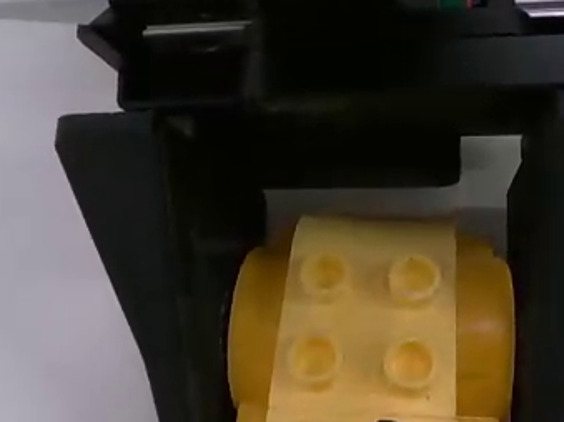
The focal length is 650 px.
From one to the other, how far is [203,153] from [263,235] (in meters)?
0.05

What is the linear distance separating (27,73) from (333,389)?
0.16 metres

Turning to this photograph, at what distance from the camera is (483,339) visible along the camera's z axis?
0.11m

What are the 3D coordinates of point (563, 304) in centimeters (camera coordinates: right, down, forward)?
(4.5, 1.5, 9.9)

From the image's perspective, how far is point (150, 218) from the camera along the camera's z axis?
4.42 inches

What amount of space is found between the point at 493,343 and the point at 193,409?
2.18 inches

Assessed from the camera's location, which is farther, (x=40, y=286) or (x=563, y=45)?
(x=40, y=286)

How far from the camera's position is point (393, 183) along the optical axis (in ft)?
0.54

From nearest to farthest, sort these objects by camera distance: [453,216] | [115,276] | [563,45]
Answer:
[563,45] < [115,276] < [453,216]

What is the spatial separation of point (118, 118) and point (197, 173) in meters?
0.02

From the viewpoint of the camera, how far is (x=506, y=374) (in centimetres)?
11.3

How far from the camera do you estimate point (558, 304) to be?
99 mm

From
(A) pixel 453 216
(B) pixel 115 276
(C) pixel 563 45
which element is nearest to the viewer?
(C) pixel 563 45

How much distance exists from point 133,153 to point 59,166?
0.10 metres

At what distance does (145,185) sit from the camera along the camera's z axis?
0.11m

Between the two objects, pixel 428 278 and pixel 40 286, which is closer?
pixel 428 278

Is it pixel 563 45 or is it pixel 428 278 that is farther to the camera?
pixel 428 278

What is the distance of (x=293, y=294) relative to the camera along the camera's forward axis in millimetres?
120

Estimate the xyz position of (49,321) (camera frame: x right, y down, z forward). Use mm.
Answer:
(-57, 28, 169)

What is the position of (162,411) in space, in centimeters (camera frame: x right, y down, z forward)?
(-2.1, 3.6, 12.0)

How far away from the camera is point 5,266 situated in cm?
18.0

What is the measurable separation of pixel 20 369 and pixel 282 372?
0.08 m

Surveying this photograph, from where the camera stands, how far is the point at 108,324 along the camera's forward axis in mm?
166
